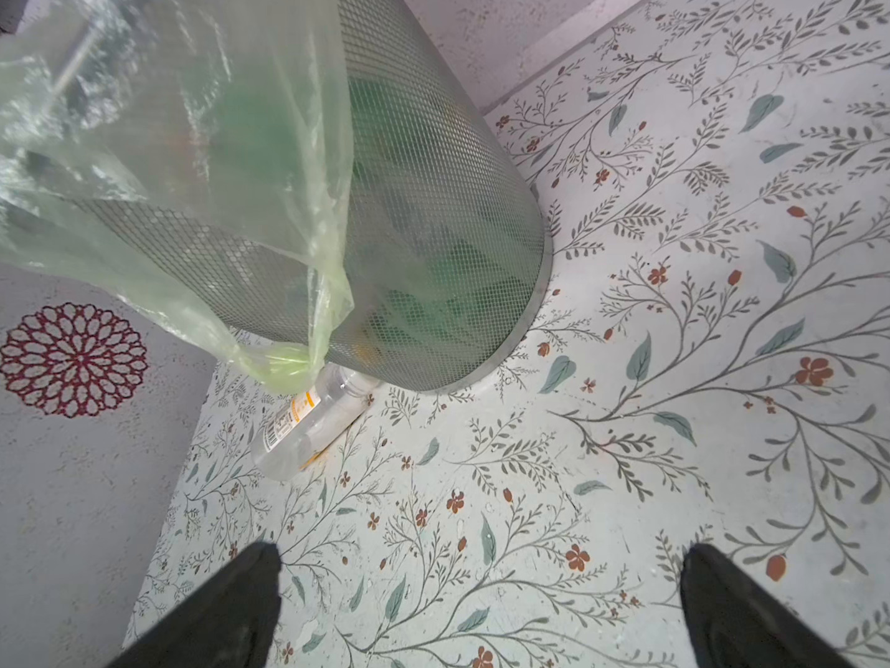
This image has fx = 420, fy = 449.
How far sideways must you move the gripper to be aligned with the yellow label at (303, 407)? left 169 millimetres
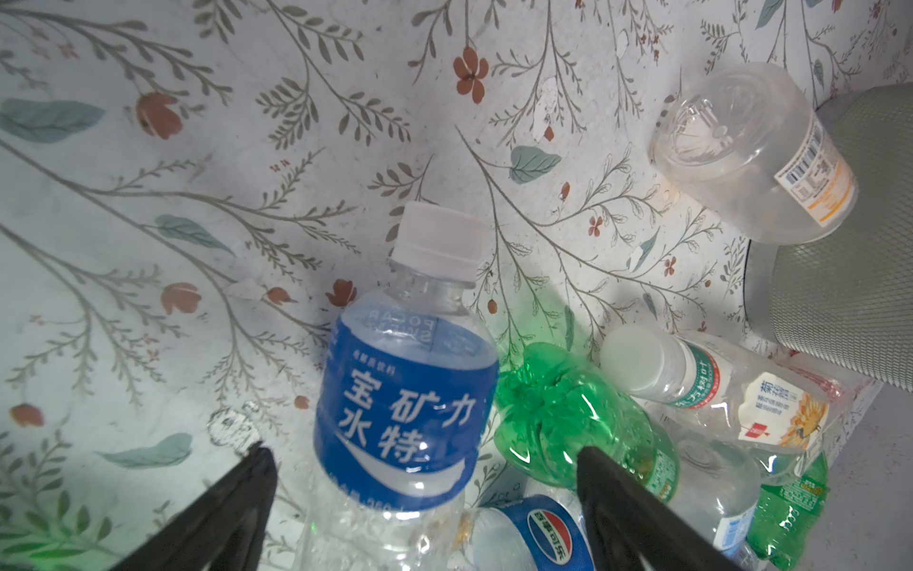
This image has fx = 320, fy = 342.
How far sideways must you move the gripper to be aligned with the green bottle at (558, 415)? right 59 millimetres
